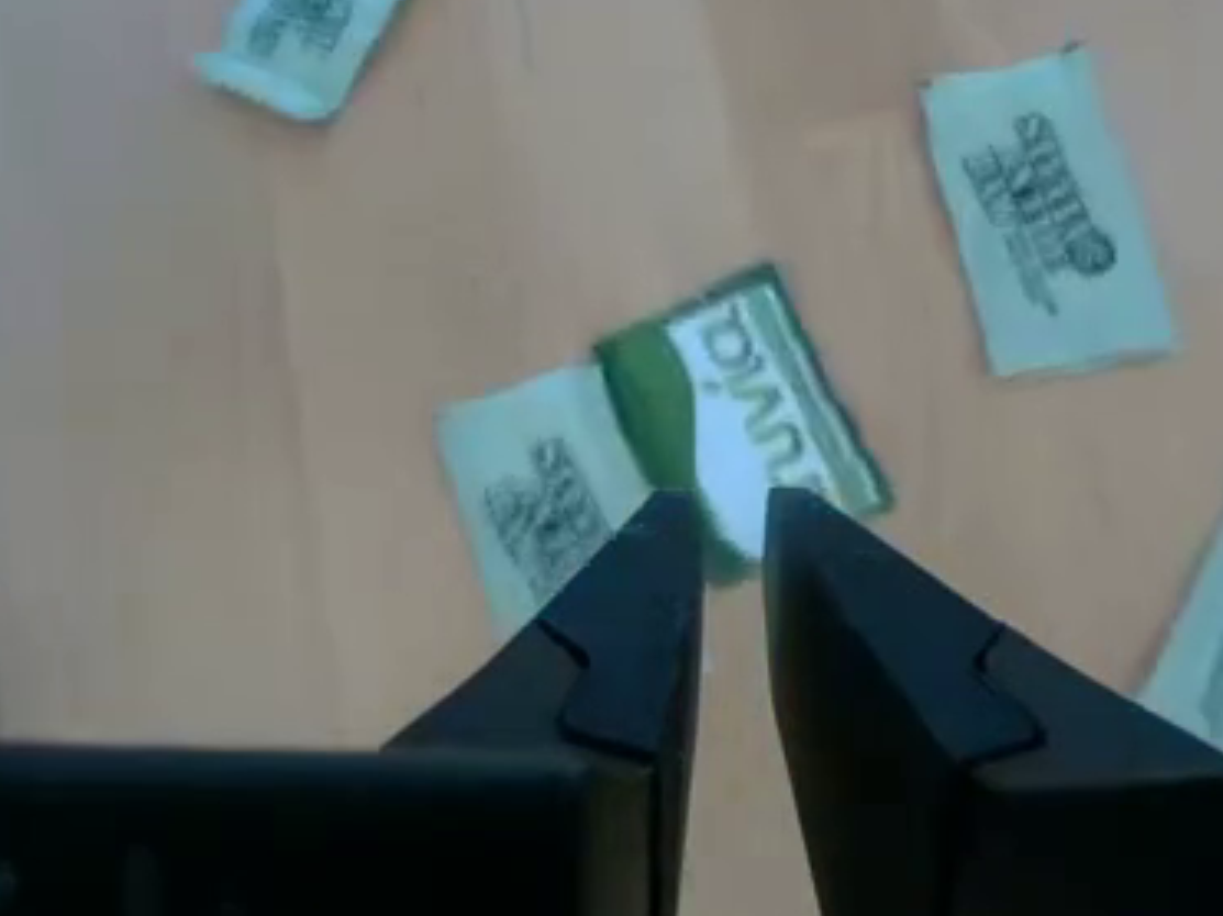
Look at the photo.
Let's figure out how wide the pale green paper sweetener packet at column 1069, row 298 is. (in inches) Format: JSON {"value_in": 1.3}
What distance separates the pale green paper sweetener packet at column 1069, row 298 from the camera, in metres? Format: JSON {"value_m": 0.194}
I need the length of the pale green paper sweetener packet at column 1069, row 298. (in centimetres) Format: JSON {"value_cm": 6.0}
